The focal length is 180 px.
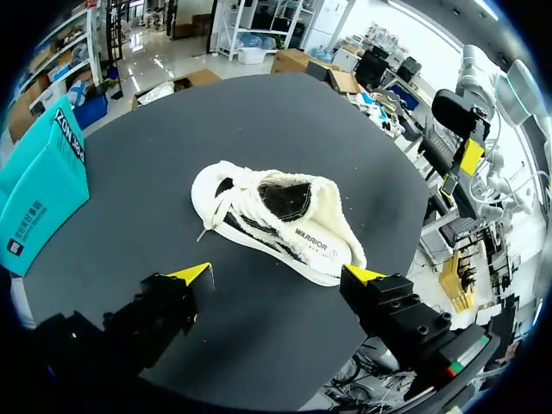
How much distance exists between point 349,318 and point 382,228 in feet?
0.627

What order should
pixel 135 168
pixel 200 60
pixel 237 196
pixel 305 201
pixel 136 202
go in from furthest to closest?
pixel 200 60 > pixel 135 168 > pixel 136 202 > pixel 237 196 > pixel 305 201

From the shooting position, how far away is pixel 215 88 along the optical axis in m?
0.412

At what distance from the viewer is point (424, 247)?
1.287 metres

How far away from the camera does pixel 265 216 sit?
0.177 metres

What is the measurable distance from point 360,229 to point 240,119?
0.336 m

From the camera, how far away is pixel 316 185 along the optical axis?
6.44 inches

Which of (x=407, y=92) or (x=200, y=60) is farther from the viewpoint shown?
(x=407, y=92)

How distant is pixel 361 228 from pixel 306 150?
0.193m

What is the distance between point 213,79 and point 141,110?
115.7cm

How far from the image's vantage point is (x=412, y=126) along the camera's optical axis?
3.854 feet

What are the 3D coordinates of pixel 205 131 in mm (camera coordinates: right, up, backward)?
(-143, 140, -324)

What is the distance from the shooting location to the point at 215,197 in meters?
0.210

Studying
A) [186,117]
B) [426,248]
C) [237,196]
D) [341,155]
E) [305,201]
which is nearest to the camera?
[305,201]

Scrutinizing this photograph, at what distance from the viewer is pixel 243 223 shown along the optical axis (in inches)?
7.91

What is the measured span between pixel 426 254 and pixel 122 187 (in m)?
2.205

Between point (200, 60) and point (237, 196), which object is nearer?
point (237, 196)

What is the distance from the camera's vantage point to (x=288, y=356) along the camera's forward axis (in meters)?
0.182

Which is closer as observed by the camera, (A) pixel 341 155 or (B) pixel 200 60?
(A) pixel 341 155

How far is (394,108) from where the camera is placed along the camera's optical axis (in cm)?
106.6

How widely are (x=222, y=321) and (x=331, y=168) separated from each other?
0.336m

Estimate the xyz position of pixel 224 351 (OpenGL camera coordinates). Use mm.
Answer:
(-68, -191, -167)

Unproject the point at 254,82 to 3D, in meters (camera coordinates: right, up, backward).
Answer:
(-0.074, 0.370, -0.473)
